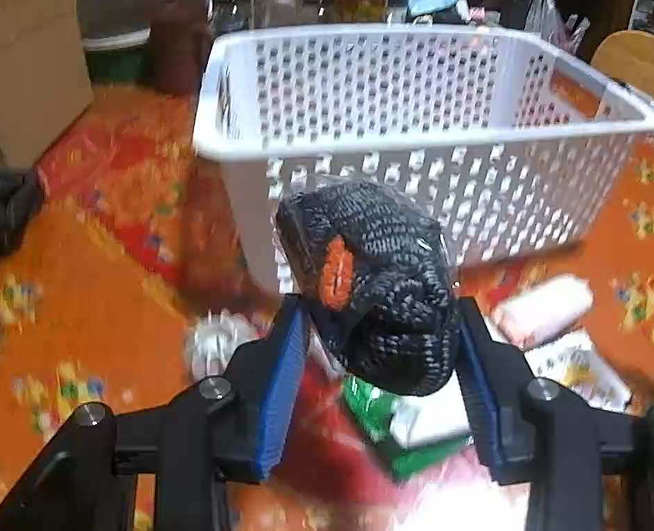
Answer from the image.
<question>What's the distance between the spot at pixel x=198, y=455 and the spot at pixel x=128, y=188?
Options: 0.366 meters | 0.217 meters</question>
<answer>0.366 meters</answer>
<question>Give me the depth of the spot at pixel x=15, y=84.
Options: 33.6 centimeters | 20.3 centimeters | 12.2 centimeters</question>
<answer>33.6 centimeters</answer>
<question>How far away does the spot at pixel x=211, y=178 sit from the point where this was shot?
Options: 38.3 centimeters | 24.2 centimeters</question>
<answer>38.3 centimeters</answer>
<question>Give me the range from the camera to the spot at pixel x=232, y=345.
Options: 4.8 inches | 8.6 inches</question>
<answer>8.6 inches</answer>
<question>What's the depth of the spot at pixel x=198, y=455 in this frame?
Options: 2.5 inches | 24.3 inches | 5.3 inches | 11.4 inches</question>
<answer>2.5 inches</answer>
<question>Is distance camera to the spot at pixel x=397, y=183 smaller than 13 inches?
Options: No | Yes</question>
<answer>Yes</answer>
